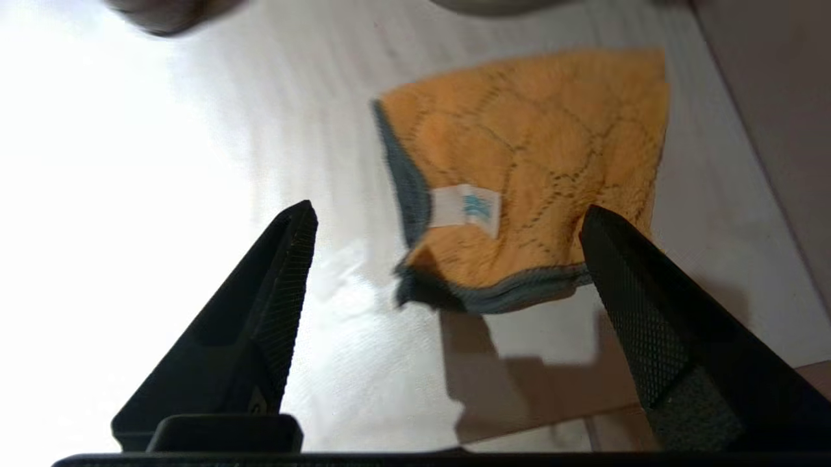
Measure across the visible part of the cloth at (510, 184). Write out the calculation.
Real size ≈ 12.7 cm
Opposite edges: (398, 198), (657, 166)
Apparent size = √((657 − 398)² + (198 − 166)²) = 261 px
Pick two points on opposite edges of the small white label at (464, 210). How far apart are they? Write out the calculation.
Real size ≈ 1.8 cm
Opposite edges: (462, 224), (469, 185)
Apparent size = √((469 − 462)² + (224 − 185)²) = 40 px
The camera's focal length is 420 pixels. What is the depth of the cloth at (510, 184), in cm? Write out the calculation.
Depth = focal length × real size ÷ apparent size = 420 × 12.7 ÷ 261 = 20.4 cm
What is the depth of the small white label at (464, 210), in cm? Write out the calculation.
Depth = focal length × real size ÷ apparent size = 420 × 1.8 ÷ 40 = 18.9 cm
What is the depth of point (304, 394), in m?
0.226
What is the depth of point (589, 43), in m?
0.234
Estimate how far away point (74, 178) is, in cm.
27.2
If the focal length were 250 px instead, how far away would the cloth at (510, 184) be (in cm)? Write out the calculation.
Depth = focal length × real size ÷ apparent size = 250 × 12.7 ÷ 261 = 12.2 cm
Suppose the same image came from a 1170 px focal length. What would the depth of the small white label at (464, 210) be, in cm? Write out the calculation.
Depth = focal length × real size ÷ apparent size = 1170 × 1.8 ÷ 40 = 52.6 cm
